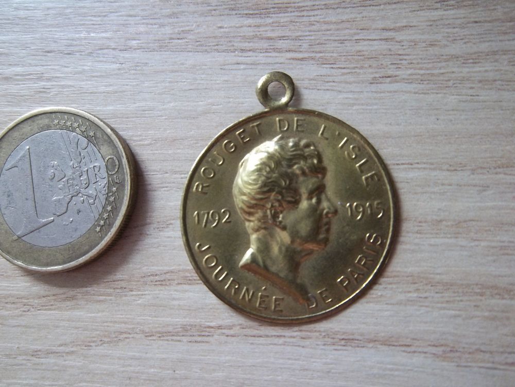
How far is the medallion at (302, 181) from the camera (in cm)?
5.5
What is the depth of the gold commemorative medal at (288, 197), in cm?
5.5
